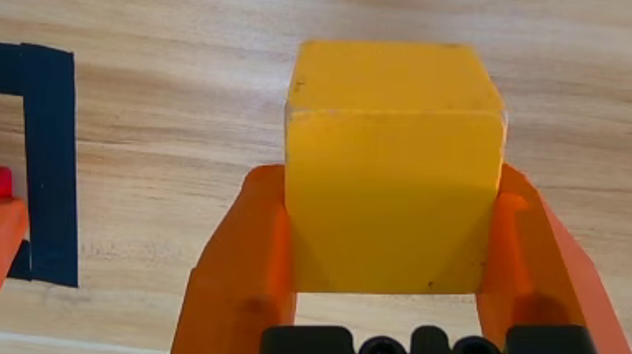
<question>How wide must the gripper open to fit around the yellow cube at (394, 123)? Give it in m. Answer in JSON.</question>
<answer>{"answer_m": 0.040}</answer>
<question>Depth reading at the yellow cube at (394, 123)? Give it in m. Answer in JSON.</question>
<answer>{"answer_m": 0.117}</answer>
